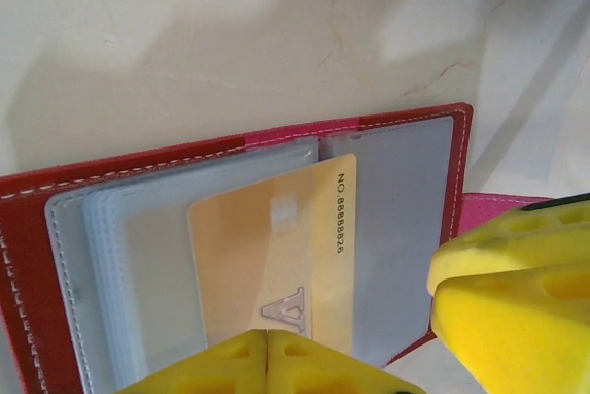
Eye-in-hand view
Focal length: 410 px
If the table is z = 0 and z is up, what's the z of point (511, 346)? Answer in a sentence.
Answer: It's 0.061 meters up.
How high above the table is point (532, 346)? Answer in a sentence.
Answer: Its height is 0.064 meters.
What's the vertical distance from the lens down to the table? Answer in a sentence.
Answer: The camera is at 0.086 meters.
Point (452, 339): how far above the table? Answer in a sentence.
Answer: It's 0.047 meters up.
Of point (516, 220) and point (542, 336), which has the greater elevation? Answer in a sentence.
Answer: It's point (542, 336).
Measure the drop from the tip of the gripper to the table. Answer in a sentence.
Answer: The tips are 0.025 meters up.
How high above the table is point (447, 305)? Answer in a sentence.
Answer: It's 0.044 meters up.
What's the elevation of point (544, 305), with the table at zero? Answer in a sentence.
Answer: Its height is 0.064 meters.
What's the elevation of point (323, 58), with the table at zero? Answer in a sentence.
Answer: Its height is 0.000 meters.
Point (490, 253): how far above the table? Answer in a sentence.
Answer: Its height is 0.042 meters.
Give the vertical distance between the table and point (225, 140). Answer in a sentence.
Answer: Its height is 0.000 meters.
